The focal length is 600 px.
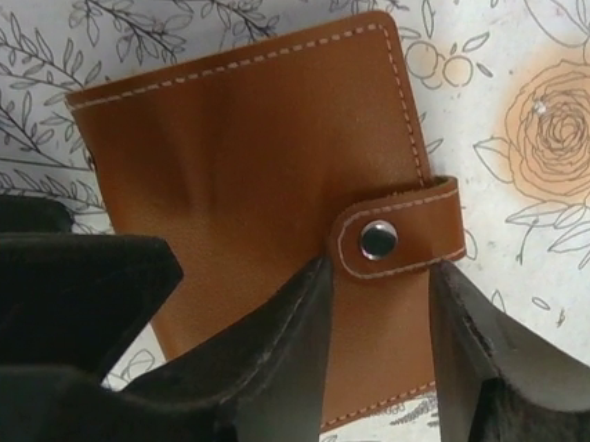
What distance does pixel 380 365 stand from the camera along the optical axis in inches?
6.41

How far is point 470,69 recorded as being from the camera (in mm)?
155

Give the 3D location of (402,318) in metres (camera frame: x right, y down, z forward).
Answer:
(0.029, 0.026, 0.158)

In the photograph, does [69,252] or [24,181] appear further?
[24,181]

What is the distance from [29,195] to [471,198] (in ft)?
0.382

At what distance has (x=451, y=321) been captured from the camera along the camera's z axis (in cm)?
10.4

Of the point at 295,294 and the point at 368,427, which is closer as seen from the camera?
the point at 295,294

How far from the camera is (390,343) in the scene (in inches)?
6.33

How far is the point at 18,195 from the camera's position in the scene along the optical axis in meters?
0.161

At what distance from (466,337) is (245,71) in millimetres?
77

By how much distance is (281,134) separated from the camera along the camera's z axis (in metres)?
0.140

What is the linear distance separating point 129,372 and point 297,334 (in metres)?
0.096

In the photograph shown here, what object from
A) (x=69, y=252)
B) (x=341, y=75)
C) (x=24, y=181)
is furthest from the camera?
(x=24, y=181)

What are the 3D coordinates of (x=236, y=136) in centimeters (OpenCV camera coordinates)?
(-1.3, -2.0, 14.0)

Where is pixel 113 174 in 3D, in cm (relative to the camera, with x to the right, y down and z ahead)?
(-4.1, -1.1, 14.4)

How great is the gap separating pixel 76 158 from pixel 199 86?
0.139ft

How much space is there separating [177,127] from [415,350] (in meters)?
0.085

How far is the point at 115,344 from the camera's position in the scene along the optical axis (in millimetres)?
125

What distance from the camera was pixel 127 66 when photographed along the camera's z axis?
152mm

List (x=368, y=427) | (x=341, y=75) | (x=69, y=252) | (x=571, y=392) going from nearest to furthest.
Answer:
(x=571, y=392), (x=69, y=252), (x=341, y=75), (x=368, y=427)

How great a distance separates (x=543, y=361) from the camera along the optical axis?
81 mm

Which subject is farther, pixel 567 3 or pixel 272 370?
pixel 567 3

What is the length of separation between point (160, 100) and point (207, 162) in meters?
0.017
